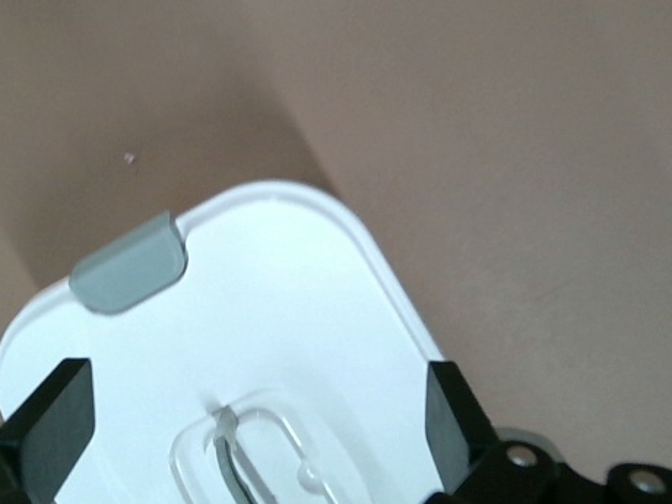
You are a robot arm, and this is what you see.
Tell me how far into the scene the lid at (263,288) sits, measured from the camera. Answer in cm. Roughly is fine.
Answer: 30
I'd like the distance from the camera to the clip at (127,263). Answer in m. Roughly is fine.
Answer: 0.29
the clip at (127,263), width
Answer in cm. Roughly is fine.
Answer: 4
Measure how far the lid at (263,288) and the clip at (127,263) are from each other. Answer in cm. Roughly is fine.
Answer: 7
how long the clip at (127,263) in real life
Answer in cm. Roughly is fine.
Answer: 7
